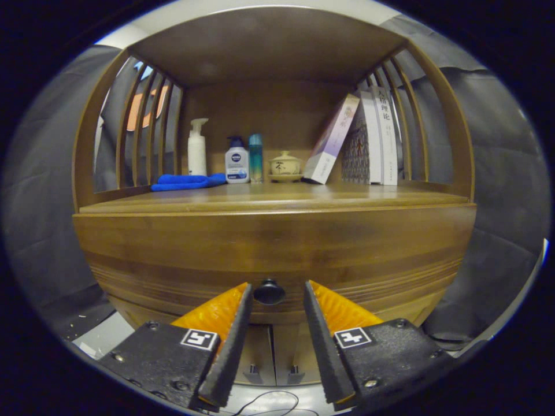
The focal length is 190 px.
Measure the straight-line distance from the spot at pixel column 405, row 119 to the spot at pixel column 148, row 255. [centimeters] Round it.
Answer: 48 centimeters.
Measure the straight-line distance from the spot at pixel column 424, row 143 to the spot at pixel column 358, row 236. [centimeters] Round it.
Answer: 26 centimeters.
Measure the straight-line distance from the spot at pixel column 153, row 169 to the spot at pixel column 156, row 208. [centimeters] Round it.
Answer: 28 centimeters.
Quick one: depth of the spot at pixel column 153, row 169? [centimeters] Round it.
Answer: 35 centimeters.
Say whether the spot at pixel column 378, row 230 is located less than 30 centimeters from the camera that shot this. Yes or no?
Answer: Yes.
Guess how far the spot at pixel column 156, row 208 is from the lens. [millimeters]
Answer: 152 millimeters.
